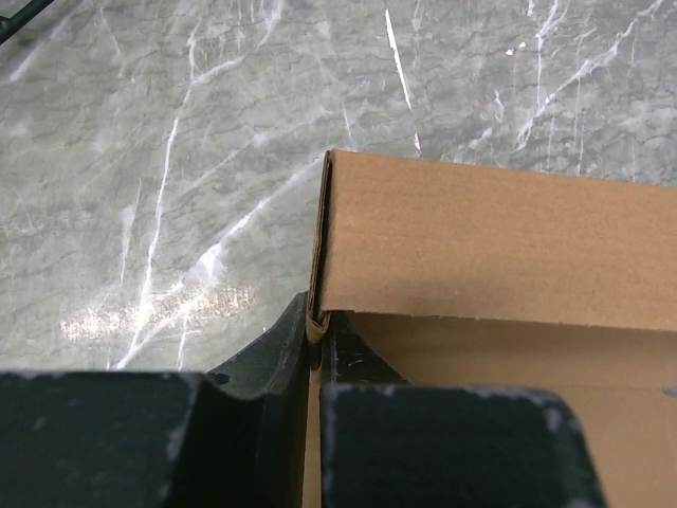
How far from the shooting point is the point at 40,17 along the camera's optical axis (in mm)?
204

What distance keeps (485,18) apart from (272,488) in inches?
10.60

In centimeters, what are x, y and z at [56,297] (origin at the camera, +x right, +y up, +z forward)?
(-12.3, -1.8, 18.0)

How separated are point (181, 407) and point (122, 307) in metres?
0.172

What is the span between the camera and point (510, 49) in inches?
9.46

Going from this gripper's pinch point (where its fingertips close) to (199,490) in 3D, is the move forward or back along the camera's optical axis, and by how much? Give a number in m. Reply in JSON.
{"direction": "back", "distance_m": 0.114}

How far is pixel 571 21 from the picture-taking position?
251 millimetres

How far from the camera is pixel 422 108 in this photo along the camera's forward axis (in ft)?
0.735

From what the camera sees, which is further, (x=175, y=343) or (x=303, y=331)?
(x=175, y=343)

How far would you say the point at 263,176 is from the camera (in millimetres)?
204

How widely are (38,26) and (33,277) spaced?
0.413 feet

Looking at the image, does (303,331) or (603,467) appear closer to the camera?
(303,331)

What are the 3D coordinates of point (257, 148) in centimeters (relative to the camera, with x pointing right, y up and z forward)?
(-4.0, 5.4, 20.6)

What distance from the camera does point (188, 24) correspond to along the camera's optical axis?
0.704 feet

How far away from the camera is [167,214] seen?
0.635 feet

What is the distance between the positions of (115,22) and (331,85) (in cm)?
11.4

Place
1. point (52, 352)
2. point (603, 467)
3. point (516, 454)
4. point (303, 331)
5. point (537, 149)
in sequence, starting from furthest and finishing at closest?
point (537, 149) > point (603, 467) > point (52, 352) > point (303, 331) > point (516, 454)

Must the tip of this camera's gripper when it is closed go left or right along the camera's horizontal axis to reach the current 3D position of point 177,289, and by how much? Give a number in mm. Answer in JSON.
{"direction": "left", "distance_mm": 67}

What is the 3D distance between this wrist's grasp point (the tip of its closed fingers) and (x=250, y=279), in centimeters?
5.6

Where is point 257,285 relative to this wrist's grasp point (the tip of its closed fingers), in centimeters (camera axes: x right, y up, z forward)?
(-3.1, 0.4, 4.4)

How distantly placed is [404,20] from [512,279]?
0.186 m

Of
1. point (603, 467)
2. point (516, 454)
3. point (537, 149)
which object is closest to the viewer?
point (516, 454)

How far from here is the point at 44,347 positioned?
0.175 m

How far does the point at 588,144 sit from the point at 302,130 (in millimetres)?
164

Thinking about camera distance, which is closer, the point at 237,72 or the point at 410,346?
the point at 410,346

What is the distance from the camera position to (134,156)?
7.75 inches

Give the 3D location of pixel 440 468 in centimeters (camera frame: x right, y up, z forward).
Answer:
(0.7, -1.5, 2.9)
